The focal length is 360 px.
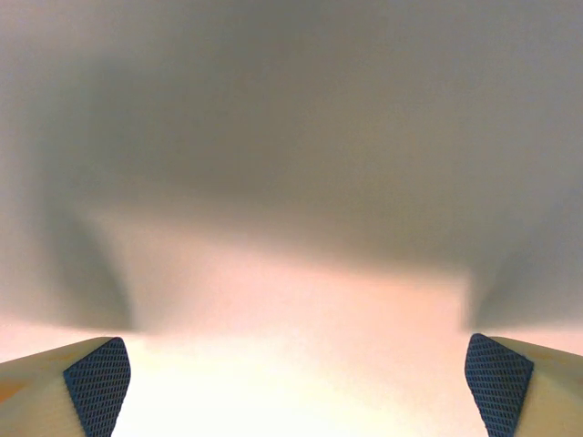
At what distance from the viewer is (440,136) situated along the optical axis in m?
0.079

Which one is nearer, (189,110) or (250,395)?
(189,110)

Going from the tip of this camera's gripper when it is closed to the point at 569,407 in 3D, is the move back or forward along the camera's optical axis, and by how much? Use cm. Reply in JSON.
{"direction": "back", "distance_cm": 3.3}

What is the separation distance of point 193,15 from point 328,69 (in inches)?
1.13

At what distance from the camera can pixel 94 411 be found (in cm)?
7.9

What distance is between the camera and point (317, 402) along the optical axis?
0.374 ft

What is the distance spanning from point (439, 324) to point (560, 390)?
0.126 ft

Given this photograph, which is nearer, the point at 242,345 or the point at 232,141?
the point at 232,141

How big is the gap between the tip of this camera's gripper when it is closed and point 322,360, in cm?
1.7

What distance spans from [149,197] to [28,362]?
0.043 m

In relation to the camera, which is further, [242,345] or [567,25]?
[242,345]

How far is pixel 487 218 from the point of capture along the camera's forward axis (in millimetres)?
87

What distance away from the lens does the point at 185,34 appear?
7.1 centimetres

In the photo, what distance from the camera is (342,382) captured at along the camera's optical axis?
110mm

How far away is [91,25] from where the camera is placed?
7.1 cm

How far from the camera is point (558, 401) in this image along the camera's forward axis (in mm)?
62

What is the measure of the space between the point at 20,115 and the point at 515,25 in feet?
0.347

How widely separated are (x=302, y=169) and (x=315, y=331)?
48 mm

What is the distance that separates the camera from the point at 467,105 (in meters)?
0.076

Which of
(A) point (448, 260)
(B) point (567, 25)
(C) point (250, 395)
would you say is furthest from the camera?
(C) point (250, 395)

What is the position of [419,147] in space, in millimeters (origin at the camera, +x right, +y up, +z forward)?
(29, 17, 80)

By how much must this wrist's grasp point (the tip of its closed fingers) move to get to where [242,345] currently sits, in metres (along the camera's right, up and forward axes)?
(-0.016, -0.002, 0.011)

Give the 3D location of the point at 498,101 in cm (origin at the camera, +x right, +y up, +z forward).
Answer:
(4.4, 2.6, 7.6)

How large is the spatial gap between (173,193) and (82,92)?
0.093ft

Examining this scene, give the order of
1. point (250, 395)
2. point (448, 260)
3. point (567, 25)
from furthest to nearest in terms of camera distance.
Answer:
point (250, 395) > point (448, 260) > point (567, 25)

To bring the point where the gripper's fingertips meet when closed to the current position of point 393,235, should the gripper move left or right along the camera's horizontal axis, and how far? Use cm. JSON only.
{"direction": "right", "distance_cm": 2.4}

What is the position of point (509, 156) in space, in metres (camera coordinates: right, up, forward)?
(0.049, 0.015, 0.081)
